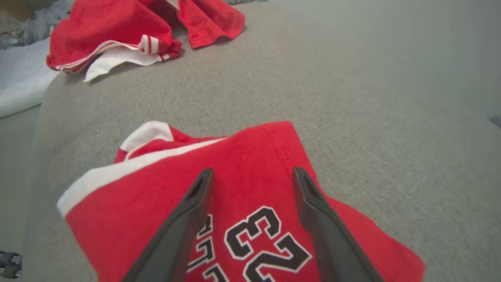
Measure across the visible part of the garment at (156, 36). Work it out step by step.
Real size ≈ 27.2 cm
Opposite edges: (51, 36), (236, 36)
Size in the image = 236 − 51 = 185 px
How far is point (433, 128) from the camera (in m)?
0.18
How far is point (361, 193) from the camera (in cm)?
14.1
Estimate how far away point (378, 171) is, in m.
0.15
